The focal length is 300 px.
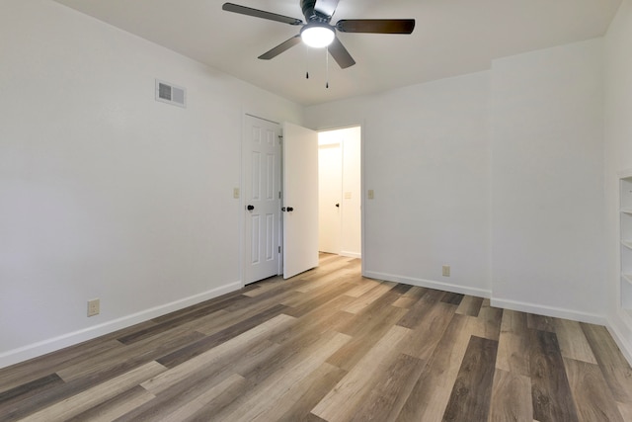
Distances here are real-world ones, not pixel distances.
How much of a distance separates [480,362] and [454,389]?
41cm

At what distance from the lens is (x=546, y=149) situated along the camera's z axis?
2676 mm

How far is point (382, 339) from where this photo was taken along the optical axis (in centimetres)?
224

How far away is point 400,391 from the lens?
1643 millimetres

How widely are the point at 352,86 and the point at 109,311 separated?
333cm

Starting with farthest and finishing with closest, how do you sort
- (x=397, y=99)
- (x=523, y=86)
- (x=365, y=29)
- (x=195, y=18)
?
(x=397, y=99) → (x=523, y=86) → (x=195, y=18) → (x=365, y=29)

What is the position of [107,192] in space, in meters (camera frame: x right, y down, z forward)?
(-1.64, -0.15, 2.32)

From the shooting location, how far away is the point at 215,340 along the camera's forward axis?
223 cm

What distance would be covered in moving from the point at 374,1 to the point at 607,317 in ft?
10.1

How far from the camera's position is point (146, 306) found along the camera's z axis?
2.59 m

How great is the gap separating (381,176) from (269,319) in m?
2.23

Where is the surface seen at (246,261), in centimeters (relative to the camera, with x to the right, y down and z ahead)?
(-83, 60, 354)

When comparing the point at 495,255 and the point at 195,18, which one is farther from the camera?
the point at 495,255

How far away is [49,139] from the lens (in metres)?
2.02

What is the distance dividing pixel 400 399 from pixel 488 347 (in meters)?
0.96

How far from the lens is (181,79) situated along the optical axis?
2.81 m

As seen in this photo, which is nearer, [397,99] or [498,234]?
[498,234]

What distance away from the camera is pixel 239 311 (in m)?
2.77

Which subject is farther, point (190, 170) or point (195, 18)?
point (190, 170)

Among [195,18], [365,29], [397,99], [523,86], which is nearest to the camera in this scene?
[365,29]

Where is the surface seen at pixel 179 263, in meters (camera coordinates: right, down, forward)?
(-1.31, 0.50, 2.83)

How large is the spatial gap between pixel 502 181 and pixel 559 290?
1091mm

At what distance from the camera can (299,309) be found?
281cm
